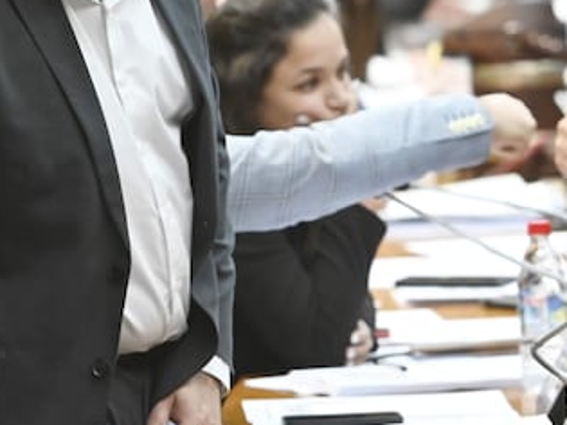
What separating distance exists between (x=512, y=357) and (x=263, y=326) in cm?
37

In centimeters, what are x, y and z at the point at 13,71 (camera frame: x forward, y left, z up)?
(506, 30, 16)

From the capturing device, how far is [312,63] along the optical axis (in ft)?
21.7

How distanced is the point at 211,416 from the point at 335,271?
99cm

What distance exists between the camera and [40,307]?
505cm

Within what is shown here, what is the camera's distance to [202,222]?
5423 millimetres

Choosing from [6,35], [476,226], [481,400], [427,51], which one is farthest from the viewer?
[427,51]

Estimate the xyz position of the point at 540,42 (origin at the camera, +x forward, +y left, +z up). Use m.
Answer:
(11.15, -0.64, 0.42)

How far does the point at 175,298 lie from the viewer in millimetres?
5374

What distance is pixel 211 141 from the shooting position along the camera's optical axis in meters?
5.41

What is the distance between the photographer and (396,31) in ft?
42.3

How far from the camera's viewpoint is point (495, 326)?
6860mm

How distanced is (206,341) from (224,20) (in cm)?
134

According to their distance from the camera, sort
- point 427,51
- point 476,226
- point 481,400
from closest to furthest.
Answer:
point 481,400 → point 476,226 → point 427,51

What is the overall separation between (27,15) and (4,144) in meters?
0.17

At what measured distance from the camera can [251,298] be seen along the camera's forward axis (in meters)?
6.34

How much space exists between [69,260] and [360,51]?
6.11 meters

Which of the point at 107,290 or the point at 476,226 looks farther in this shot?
the point at 476,226

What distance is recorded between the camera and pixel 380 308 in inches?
284

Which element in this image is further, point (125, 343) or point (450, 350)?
point (450, 350)

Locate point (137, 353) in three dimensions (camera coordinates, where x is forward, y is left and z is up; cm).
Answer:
(546, 18, -17)

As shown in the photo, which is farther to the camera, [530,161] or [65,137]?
[530,161]

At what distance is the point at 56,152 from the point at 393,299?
91.2 inches
